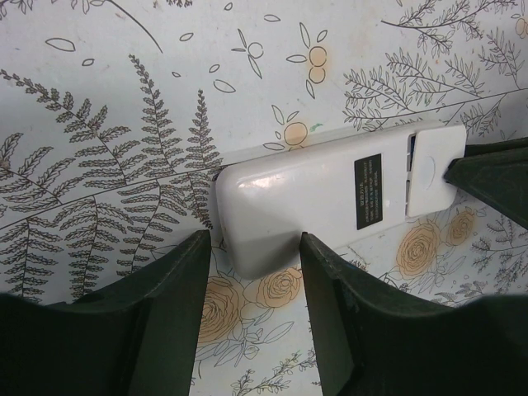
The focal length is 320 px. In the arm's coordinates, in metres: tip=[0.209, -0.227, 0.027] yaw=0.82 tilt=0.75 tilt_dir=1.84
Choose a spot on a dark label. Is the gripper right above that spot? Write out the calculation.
Dark label: pixel (367, 168)
Spot straight below the gripper: (254, 240)
Gap right in the picture ≈ 0.057 m
Gap up in the picture ≈ 0.031 m
Picture right, in the arm's axes = (cos(yaw), sin(yaw)) = (cos(0.82), sin(0.82)) = (0.682, 0.731)
Picture up, in the arm's axes = (-sin(yaw), cos(yaw)) = (-0.731, 0.682)
Move = gap right × picture right + gap up × picture up = 0.057 × (0.682, 0.731) + 0.031 × (-0.731, 0.682) = (0.016, 0.063) m
Goal = tip + move = (0.209, -0.227) + (0.016, 0.063) = (0.225, -0.164) m
Distance to move = √(0.016² + 0.063²) = 0.065 m
Lined up (within 0.02 m)? 0.065 ≥ 0.02, so no
